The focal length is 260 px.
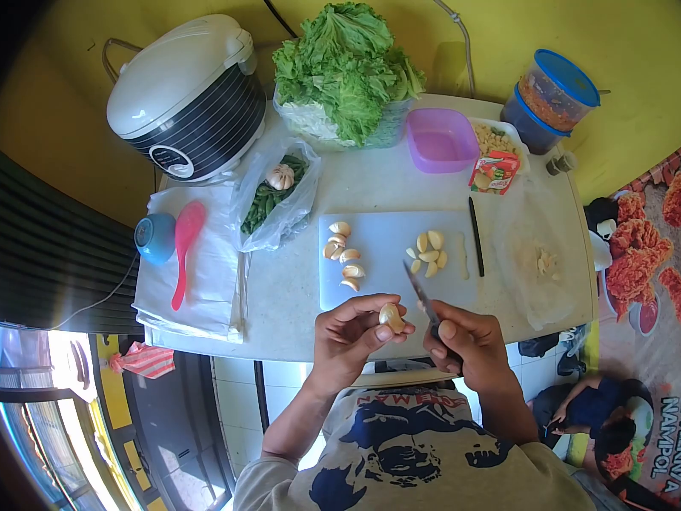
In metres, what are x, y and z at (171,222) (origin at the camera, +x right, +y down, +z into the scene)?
(-0.327, -0.061, 0.425)

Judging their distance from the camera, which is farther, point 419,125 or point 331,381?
point 419,125

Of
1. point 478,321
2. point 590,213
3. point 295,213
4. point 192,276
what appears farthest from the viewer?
point 590,213

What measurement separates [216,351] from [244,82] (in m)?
0.432

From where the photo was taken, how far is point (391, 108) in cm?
32.1

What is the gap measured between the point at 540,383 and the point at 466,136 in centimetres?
145.1

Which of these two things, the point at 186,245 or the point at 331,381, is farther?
the point at 186,245

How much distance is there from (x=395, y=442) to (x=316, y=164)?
1.312 ft

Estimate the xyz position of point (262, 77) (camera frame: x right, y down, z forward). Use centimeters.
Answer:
(-15.2, -32.1, 38.2)

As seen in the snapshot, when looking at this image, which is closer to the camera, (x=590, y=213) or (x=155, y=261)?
(x=155, y=261)

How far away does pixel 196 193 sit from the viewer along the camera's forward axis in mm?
429

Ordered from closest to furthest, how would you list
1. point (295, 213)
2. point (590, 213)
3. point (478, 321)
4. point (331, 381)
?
1. point (478, 321)
2. point (331, 381)
3. point (295, 213)
4. point (590, 213)

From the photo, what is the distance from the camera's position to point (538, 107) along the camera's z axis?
0.310m

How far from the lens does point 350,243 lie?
1.286ft

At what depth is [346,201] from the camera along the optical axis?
1.364 feet

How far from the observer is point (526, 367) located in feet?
3.741

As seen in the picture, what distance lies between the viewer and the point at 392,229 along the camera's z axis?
397 mm

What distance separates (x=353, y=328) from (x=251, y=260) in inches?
8.40

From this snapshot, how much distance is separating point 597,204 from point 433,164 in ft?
4.162

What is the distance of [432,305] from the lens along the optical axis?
22.0cm

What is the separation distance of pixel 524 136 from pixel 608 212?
1077mm

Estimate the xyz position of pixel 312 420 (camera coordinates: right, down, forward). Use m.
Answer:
(-0.042, 0.216, 0.293)

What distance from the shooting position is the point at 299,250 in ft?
1.336
